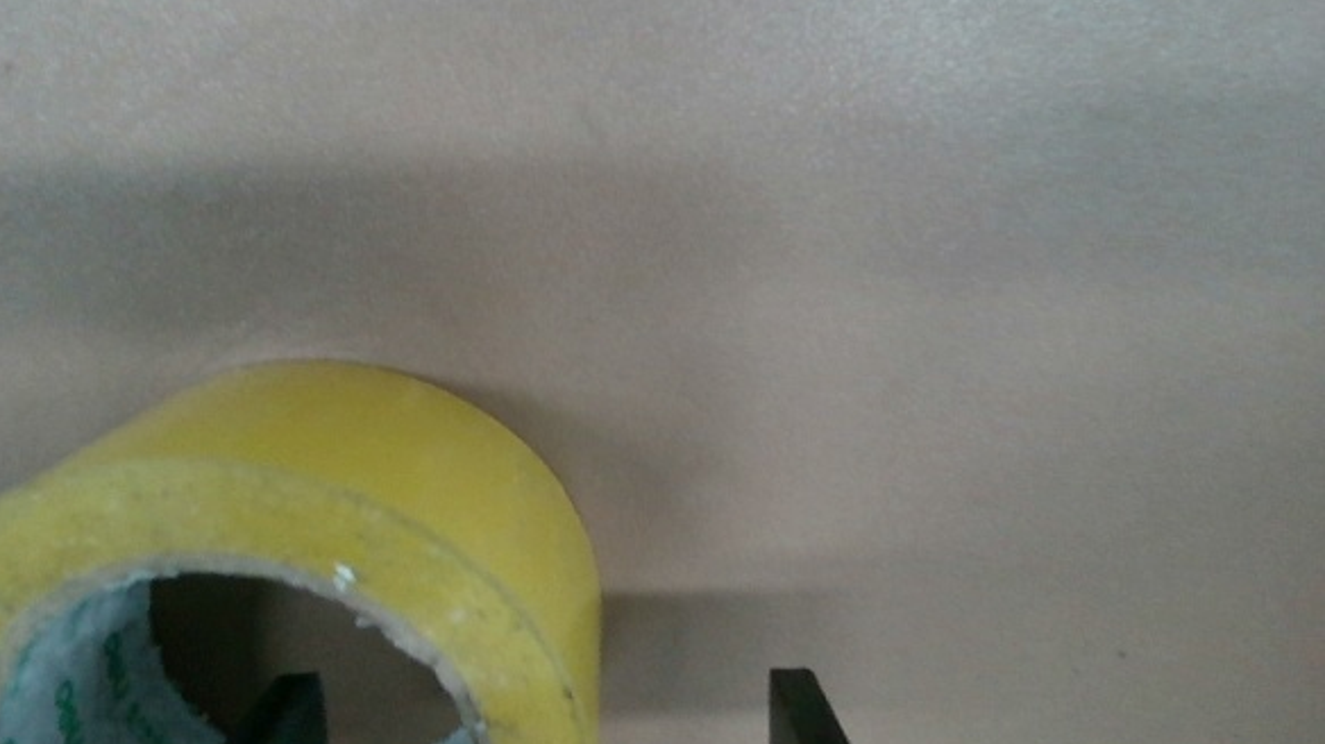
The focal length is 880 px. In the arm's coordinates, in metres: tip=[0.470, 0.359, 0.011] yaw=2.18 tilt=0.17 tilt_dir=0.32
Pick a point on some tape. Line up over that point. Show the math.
Tape: pixel (343, 482)
Going straight down, the gripper lands at: (546, 697)
Error right in the picture ~ -0.022 m
Error up in the picture ~ 0.058 m
Picture right, in the arm's axes = (cos(yaw), sin(yaw)) = (cos(2.18), sin(2.18)) = (-0.572, 0.820)
Picture up, in the arm's axes = (-sin(yaw), cos(yaw)) = (-0.820, -0.572)
Move = error right * picture right + error up * picture up = -0.022 * (-0.572, 0.820) + 0.058 * (-0.820, -0.572) = (-0.035, -0.051) m
Goal = tip + move = (0.470, 0.359) + (-0.035, -0.051) = (0.435, 0.308) m
Length of the move = sqrt((-0.035)**2 + (-0.051)**2) = 0.062 m
Lined up before the move (within 0.02 m)? 0.062 >= 0.02, so no
